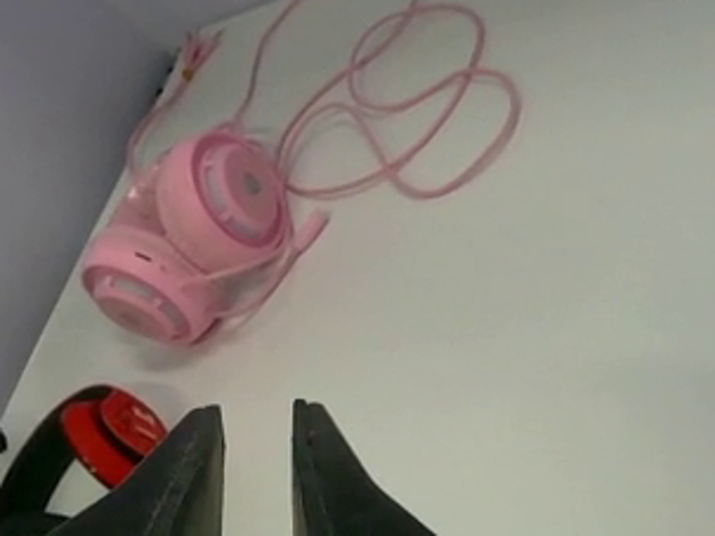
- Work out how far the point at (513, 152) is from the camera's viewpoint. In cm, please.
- Approximately 56.9 cm
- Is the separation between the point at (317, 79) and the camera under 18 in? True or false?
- False
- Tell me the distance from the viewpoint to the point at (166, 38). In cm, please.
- Approximately 101.6 cm
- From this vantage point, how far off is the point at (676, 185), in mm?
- Approximately 480 mm
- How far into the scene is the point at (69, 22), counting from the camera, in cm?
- Approximately 95.8 cm
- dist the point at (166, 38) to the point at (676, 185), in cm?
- Approximately 68.3 cm
